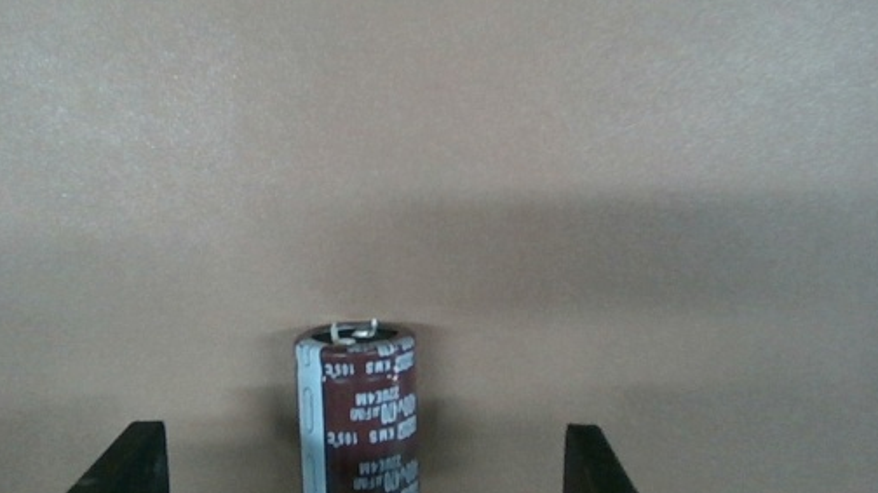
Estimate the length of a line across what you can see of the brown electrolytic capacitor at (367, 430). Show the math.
Actual size ≈ 2.8 cm
Endpoints: (299, 433), (417, 428)
Apparent size = √((417 - 299)² + (433 - 428)²) = 118 px
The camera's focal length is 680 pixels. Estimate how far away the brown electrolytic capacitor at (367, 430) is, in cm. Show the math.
Distance = focal length · actual size / apparent size = 680 · 2.8 / 118 = 16.1 cm
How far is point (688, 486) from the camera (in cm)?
18.8
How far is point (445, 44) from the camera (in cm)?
18.1
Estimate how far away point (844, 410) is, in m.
0.188
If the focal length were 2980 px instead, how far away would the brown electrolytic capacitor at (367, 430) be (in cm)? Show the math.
Distance = focal length · actual size / apparent size = 2980 · 2.8 / 118 = 70.7 cm
